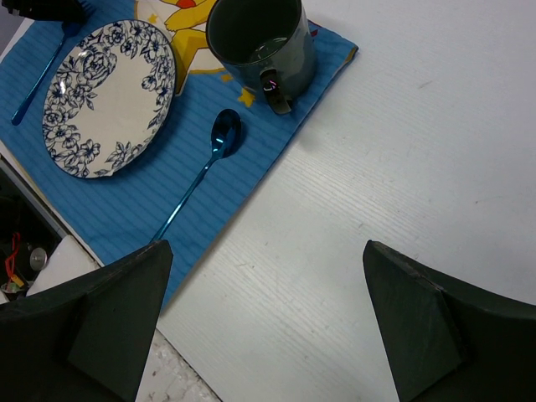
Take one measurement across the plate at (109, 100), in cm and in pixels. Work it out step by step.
Actual size ~ 21.4 cm
Opposite edges: (60, 167), (157, 28)
Size in the image = sqrt((157 - 60)**2 + (167 - 28)**2) = 169 px
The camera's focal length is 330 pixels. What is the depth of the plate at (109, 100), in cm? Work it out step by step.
Distance from the camera = focal length * actual size / size in the image = 330 * 21.4 / 169 = 41.8 cm
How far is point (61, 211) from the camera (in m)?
0.417
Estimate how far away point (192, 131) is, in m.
0.382
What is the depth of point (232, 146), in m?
0.351
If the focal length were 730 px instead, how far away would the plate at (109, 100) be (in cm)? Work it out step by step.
Distance from the camera = focal length * actual size / size in the image = 730 * 21.4 / 169 = 92.4 cm
